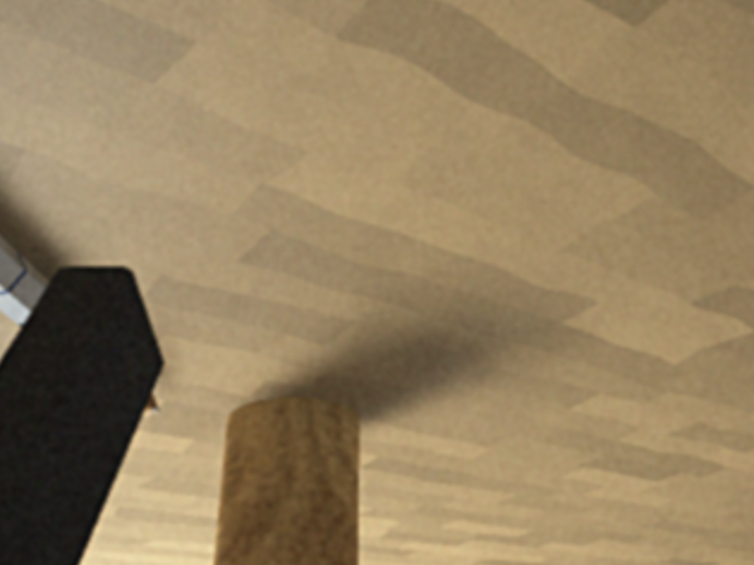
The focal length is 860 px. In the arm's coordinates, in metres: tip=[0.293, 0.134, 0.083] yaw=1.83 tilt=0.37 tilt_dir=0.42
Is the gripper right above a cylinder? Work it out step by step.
Cylinder: at (288, 506)
Going straight down, the gripper lands at: (481, 95)
Error right in the image: about -0.052 m
Error up in the image: about -0.110 m
Image right, in the arm's axes = (cos(yaw), sin(yaw)) = (cos(1.83), sin(1.83)) = (-0.256, 0.967)
Image up, in the arm's axes = (-sin(yaw), cos(yaw)) = (-0.967, -0.256)
Move = error right * image right + error up * image up = -0.052 * (-0.256, 0.967) + (-0.110) * (-0.967, -0.256) = (0.120, -0.022) m
Target = tip + move = (0.293, 0.134) + (0.120, -0.022) = (0.413, 0.112) m
Distance to move = sqrt(0.120^2 + (-0.022)^2) = 0.122 m
Lined up (within 0.02 m)? 0.122 >= 0.02, so no
